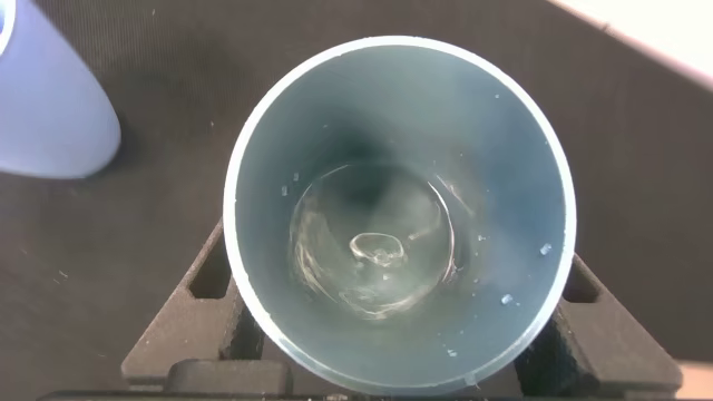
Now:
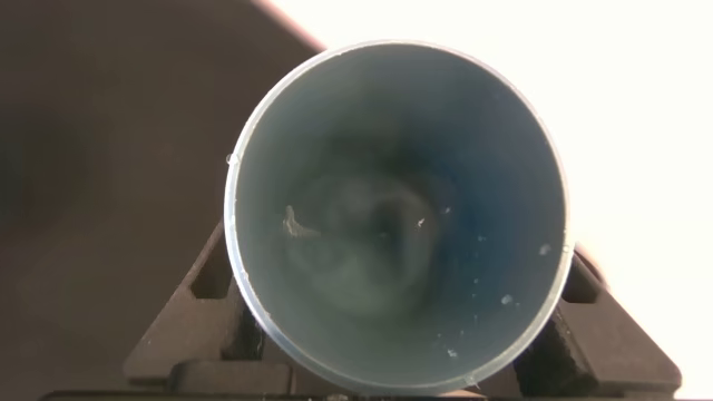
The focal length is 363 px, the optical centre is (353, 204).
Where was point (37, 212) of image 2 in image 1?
[191, 125]
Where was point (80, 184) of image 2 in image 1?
[226, 100]
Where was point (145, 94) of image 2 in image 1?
[282, 16]
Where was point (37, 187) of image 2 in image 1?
[192, 103]
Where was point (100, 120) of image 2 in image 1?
[243, 43]
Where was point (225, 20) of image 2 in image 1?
out of view
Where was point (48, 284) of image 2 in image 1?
[198, 191]
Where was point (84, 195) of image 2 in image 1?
[228, 110]
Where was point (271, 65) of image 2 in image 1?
out of view
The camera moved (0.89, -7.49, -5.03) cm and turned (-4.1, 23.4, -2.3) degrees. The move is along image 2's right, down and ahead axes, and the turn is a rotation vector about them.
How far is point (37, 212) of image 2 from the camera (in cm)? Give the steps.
Same point in image 1: (191, 125)
Lens distortion: small
Without the rotation = (191, 125) rotated by (4.1, -23.4, 2.3) degrees = (-44, 51)
Shift in y = 51 − 212 = -161 px
Pixels from centre = 51 − 204 = -153 px
Depth = (focal length × move down − pixels from centre × move ahead) / shift = (363 × (-7.49) − (-153) × (-5.03)) / (-161) = (-2718.87 − 769.59) / (-161) = -3488.46 / (-161) = 21.7 cm
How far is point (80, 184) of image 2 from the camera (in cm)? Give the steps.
Same point in image 1: (226, 100)
Lens distortion: small
Without the rotation = (226, 100) rotated by (4.1, -23.4, 2.3) degrees = (18, 26)
Shift in y = 26 − 184 = -158 px
Pixels from centre = 26 − 204 = -178 px
Depth = (focal length × move down − pixels from centre × move ahead) / shift = (363 × (-7.49) − (-178) × (-5.03)) / (-158) = (-2718.87 − 895.34) / (-158) = -3614.21 / (-158) = 22.9 cm
